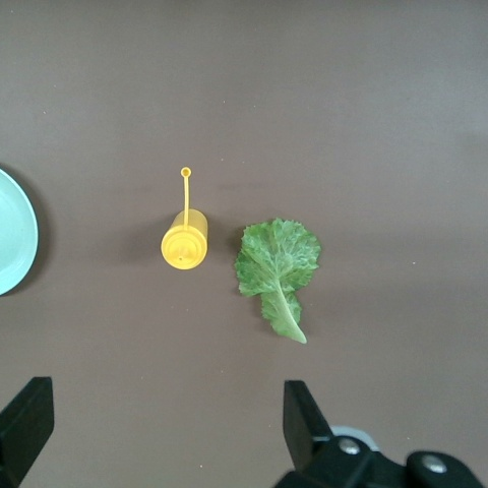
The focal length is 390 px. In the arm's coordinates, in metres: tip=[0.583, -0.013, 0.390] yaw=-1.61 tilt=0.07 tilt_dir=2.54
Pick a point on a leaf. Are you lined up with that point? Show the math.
Leaf: at (275, 264)
Where the gripper would land: (193, 262)
Gap right in the picture ≈ 0.103 m
Gap up in the picture ≈ -0.033 m
Picture right, in the arm's axes = (cos(yaw), sin(yaw)) = (cos(-1.61), sin(-1.61)) = (-0.039, -0.999)
Picture up, in the arm's axes = (-sin(yaw), cos(yaw)) = (0.999, -0.039)
Move = gap right × picture right + gap up × picture up = 0.103 × (-0.039, -0.999) + (-0.033) × (0.999, -0.039) = (-0.037, -0.102) m
Goal = tip + move = (0.583, -0.013) + (-0.037, -0.102) = (0.546, -0.115) m
Length of the move = √((-0.037)² + (-0.102)²) = 0.109 m
Lined up (within 0.02 m)? 0.109 ≥ 0.02, so no
